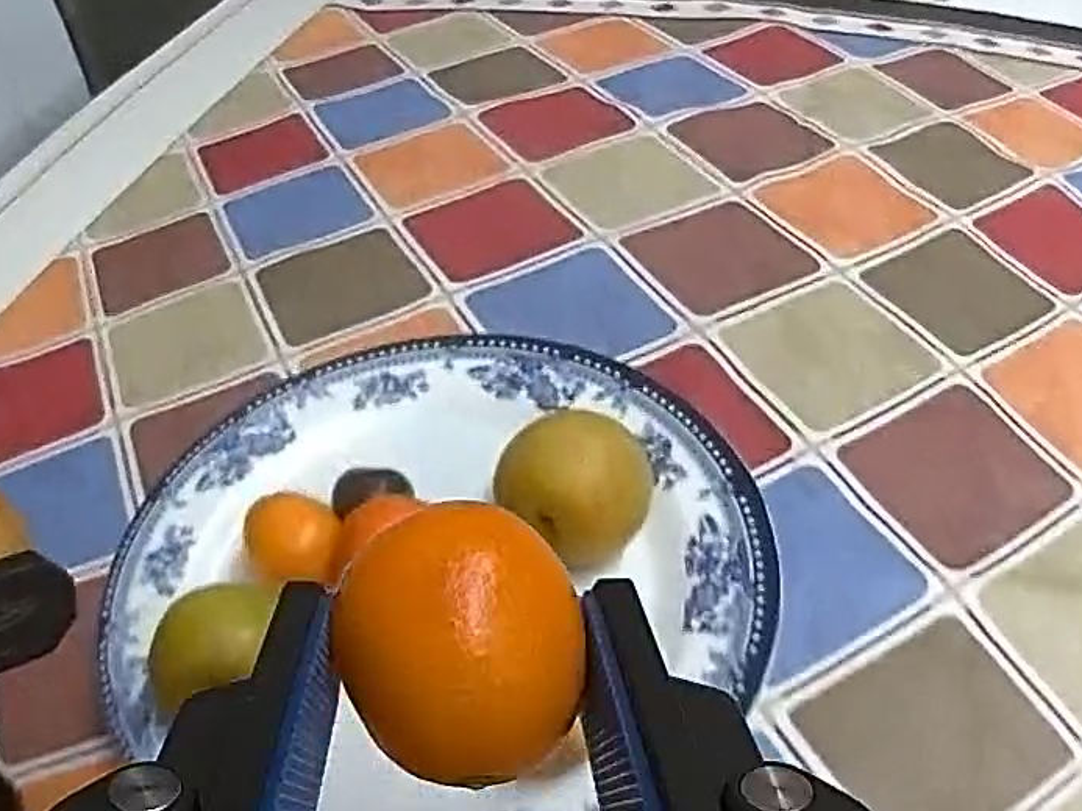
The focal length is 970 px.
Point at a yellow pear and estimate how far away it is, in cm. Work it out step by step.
Pixel: (572, 478)
Endpoints: (523, 427), (636, 533)
Size in pixels = sqrt((636 - 523)^2 + (533 - 427)^2) = 155 px
Real size ≈ 4.7 cm
Distance = focal length * real size / size in pixels = 970 * 4.7 / 155 = 29.4 cm
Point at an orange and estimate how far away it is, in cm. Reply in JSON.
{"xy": [462, 661], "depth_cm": 10.3}
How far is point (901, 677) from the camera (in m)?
0.254
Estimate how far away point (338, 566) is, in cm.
28.5
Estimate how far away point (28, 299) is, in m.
0.471
